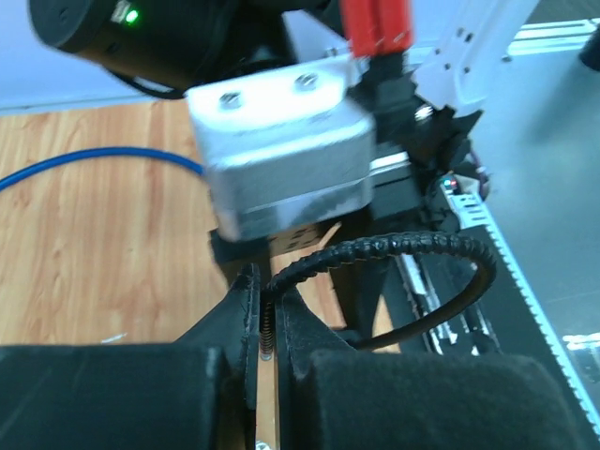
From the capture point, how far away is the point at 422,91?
1.363 feet

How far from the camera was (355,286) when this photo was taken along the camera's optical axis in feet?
0.644

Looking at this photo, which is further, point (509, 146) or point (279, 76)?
point (509, 146)

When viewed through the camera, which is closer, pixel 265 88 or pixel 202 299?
pixel 265 88

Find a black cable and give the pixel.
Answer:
(391, 246)

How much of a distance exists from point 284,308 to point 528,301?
0.448 metres

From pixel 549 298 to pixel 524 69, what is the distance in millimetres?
436

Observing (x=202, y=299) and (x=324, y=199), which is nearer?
(x=324, y=199)

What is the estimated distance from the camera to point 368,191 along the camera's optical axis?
0.356 feet

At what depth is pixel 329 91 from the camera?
99 mm

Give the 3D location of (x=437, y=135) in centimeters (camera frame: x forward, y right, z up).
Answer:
(42.6, 14.0, 9.2)

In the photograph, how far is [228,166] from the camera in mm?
88

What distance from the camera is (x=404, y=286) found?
1.561 feet

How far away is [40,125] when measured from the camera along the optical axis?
0.577m

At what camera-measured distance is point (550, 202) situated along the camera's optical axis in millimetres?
552

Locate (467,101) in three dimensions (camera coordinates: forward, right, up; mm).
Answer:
(394, 157, 117)

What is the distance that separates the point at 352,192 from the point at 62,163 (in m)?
0.557

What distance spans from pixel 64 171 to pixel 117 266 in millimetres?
181
